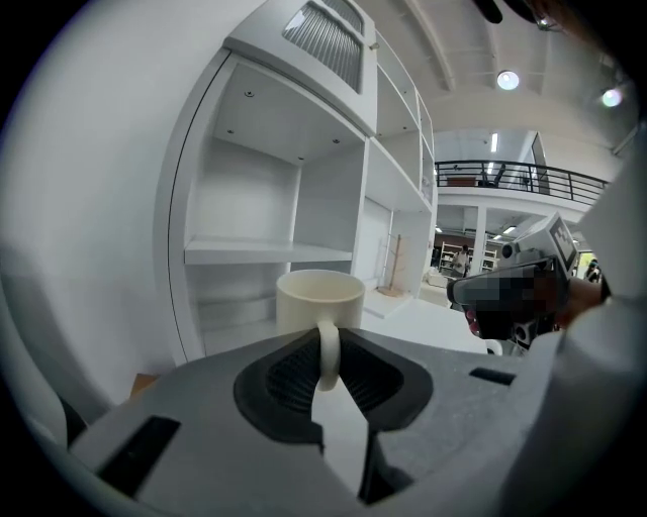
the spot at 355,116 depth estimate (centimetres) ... 21.0
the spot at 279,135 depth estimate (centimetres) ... 26.4
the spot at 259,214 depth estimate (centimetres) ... 38.4
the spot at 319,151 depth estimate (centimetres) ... 32.3
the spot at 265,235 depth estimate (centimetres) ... 40.7
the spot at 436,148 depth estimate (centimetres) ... 340.2
